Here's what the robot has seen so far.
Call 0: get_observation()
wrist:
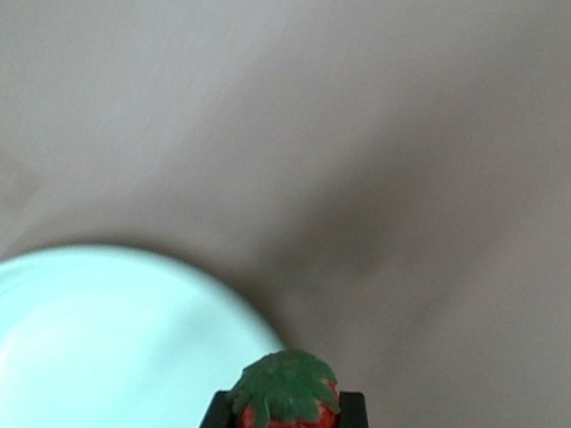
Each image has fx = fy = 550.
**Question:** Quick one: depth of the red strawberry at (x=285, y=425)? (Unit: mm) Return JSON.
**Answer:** {"value_mm": 140}

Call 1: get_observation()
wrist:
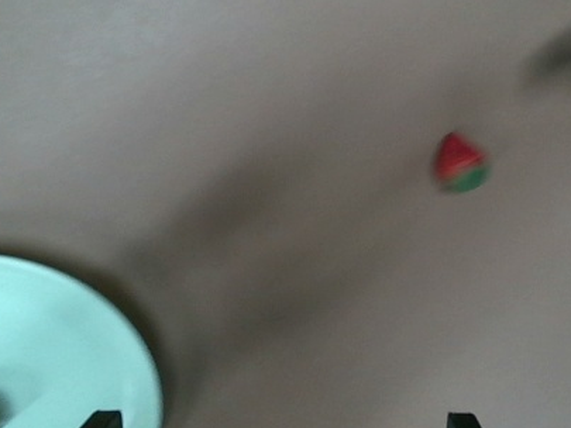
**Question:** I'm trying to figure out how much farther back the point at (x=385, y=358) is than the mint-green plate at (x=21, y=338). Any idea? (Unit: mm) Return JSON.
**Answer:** {"value_mm": 55}

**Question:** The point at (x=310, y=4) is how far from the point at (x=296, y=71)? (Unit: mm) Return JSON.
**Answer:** {"value_mm": 38}

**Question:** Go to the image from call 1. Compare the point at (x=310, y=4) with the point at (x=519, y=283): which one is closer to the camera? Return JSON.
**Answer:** {"value": "point at (x=310, y=4)"}

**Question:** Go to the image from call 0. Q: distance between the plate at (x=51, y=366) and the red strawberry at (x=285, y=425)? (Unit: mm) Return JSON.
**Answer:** {"value_mm": 187}

